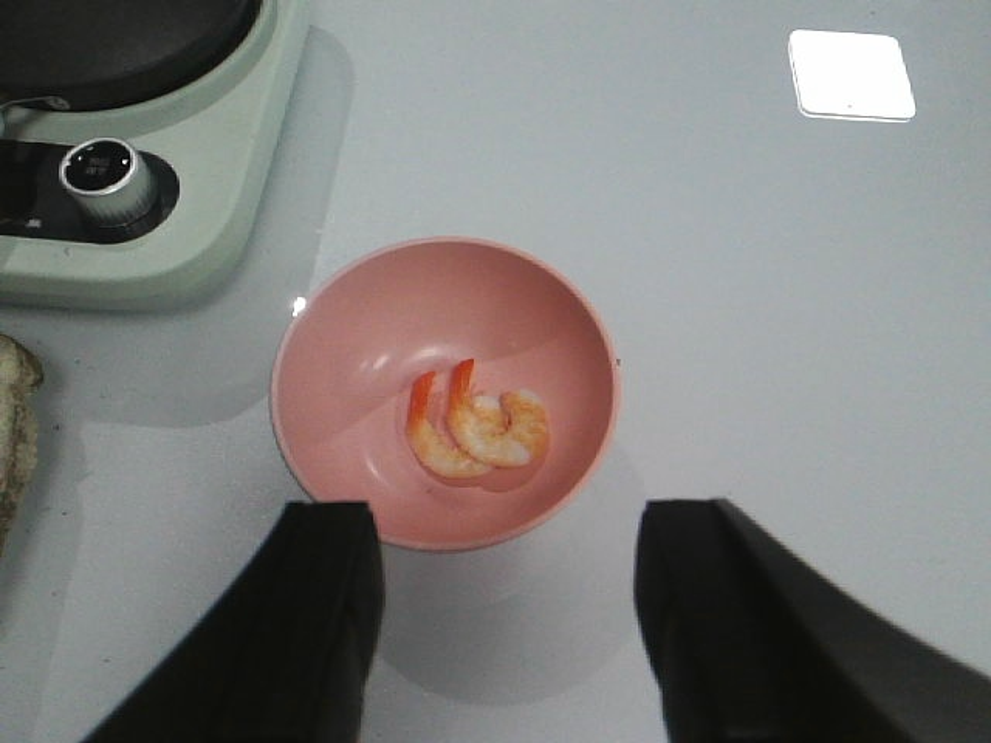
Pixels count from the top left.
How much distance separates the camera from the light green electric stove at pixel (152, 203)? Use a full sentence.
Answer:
The camera is separated from the light green electric stove at pixel (152, 203) by 0.332 m.
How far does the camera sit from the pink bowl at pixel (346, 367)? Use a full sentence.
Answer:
The range from the camera to the pink bowl at pixel (346, 367) is 0.337 m.
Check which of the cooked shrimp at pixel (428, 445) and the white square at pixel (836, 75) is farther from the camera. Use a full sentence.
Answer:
Of the two, the cooked shrimp at pixel (428, 445) and the white square at pixel (836, 75), the farther is the white square.
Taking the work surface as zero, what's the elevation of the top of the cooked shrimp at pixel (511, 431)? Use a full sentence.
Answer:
The top of the cooked shrimp at pixel (511, 431) is 0.019 m above the work surface.
